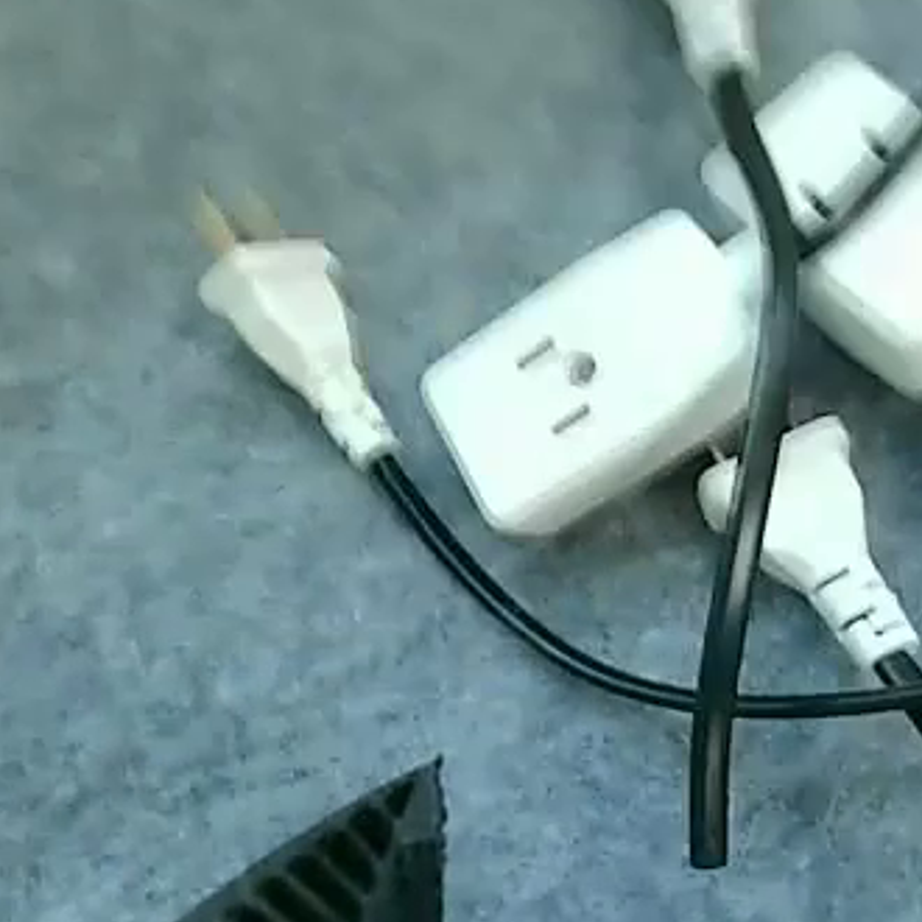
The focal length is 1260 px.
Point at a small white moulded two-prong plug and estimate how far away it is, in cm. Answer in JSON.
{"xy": [269, 283], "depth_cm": 25.2}
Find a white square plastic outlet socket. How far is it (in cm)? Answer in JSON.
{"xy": [618, 367], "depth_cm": 22.0}
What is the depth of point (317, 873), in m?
0.113
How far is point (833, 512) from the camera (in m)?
0.210
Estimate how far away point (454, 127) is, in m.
0.271
